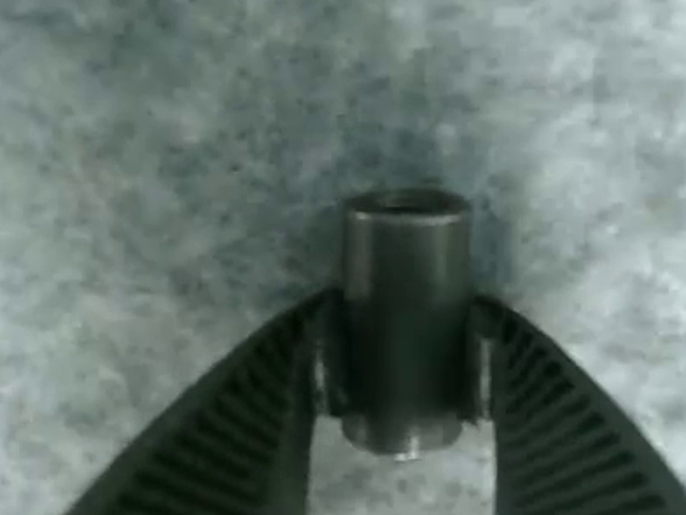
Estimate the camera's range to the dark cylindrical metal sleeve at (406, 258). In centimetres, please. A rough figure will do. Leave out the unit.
10
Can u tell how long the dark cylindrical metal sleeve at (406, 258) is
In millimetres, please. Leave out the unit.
36
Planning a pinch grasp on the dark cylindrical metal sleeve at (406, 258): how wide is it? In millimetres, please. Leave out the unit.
16
